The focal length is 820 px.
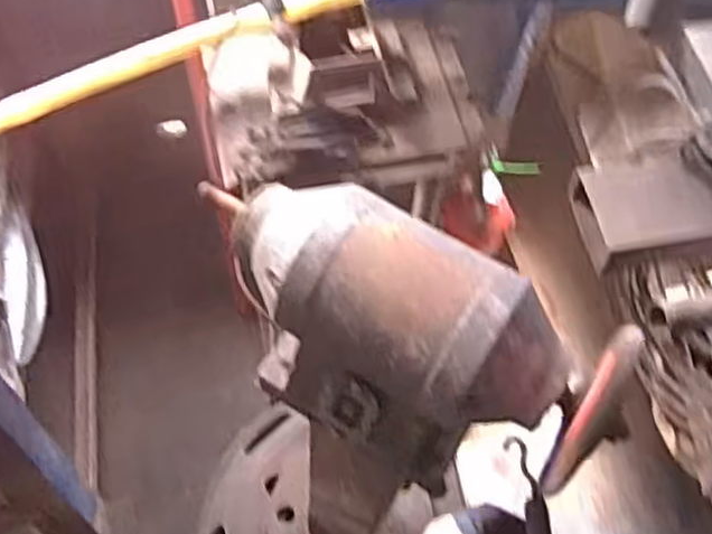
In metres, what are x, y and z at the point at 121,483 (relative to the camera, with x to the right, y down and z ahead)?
(-0.479, 0.442, 1.660)

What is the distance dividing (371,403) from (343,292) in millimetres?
115

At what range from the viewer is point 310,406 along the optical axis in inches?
27.55

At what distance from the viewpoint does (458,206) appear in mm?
1484

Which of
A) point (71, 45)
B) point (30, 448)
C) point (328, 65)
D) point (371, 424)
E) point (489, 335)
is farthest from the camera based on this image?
point (71, 45)

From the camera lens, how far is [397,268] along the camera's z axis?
1.897 ft

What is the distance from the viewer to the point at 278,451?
4.424 ft

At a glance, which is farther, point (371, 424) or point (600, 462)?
point (600, 462)

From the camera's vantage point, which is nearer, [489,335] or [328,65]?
[489,335]

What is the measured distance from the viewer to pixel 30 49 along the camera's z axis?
1.479 metres

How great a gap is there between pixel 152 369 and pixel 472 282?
128.0 centimetres

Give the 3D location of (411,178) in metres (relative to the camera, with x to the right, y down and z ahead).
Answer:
(0.070, -0.112, 1.030)

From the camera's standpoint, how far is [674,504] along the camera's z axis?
64.59 inches

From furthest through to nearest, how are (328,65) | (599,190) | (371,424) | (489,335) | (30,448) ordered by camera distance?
1. (30,448)
2. (328,65)
3. (599,190)
4. (371,424)
5. (489,335)

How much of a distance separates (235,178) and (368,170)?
0.165 metres

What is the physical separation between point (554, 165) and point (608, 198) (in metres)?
0.942

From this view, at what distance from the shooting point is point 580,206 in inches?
34.81

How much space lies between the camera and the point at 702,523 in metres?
1.622

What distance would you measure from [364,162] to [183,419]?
90.4 cm

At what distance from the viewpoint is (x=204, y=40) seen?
104.8 centimetres

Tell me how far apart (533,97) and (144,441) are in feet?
3.588

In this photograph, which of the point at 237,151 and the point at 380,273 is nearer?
the point at 380,273

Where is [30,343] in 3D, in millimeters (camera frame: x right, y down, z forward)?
(-579, 135, 1443)
